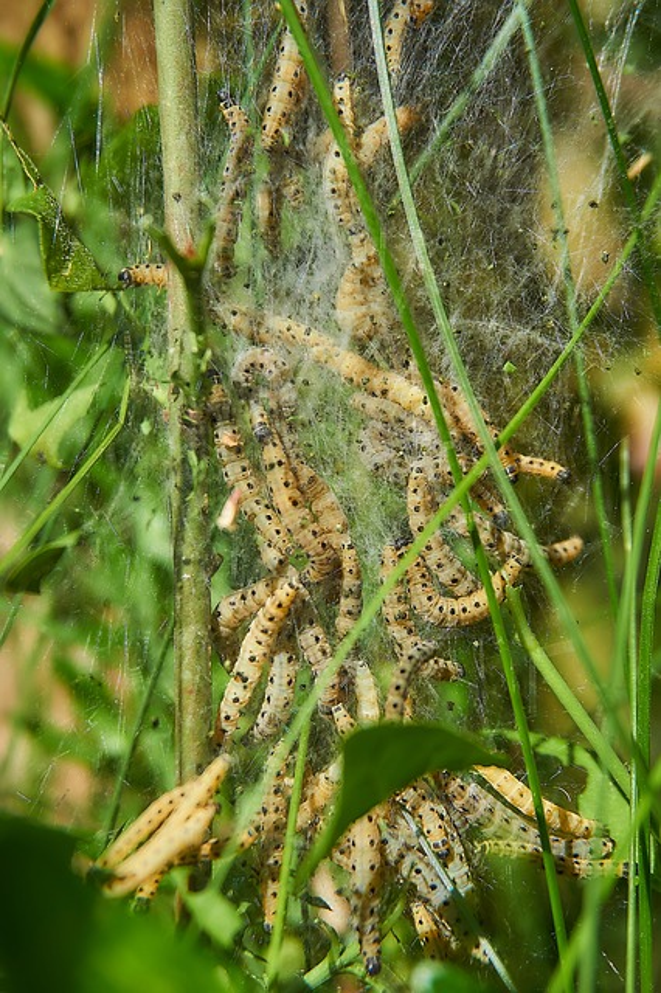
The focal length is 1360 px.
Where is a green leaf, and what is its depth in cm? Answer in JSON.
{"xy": [391, 770], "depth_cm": 12.3}
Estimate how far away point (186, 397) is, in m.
0.180
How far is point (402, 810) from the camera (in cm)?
17.6
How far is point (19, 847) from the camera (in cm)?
9.4
